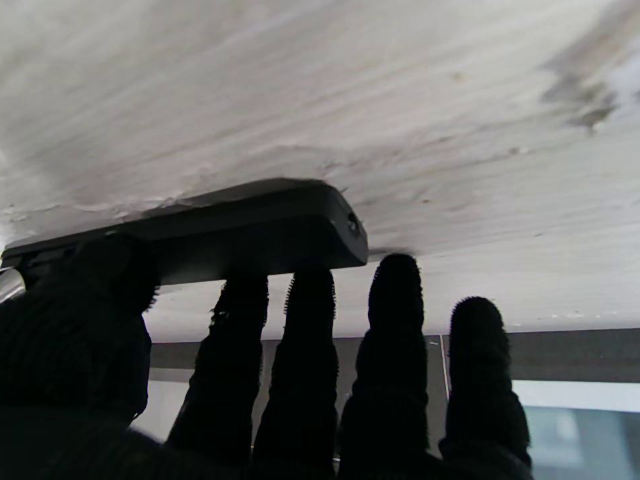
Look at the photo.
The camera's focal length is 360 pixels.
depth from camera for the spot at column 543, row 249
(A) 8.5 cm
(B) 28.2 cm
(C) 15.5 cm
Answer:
(C) 15.5 cm
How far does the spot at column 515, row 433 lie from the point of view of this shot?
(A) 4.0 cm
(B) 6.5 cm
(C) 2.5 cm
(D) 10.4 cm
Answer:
(D) 10.4 cm
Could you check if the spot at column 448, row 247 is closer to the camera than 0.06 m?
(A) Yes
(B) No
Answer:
(B) No
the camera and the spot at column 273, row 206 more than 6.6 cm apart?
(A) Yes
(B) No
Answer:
(A) Yes
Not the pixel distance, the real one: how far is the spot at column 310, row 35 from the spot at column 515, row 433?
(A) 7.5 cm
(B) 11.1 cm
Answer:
(B) 11.1 cm
